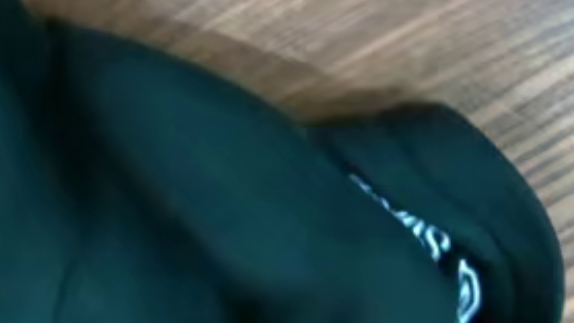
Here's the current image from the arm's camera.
Input: Find the distance between pixel x=140, y=89 and the camera. Roughly is fine.
Output: approximately 15 centimeters
Input: What's the depth to the small white logo? Roughly is fine. Don't guess: give missing if it isn't shown.
Output: approximately 16 centimeters
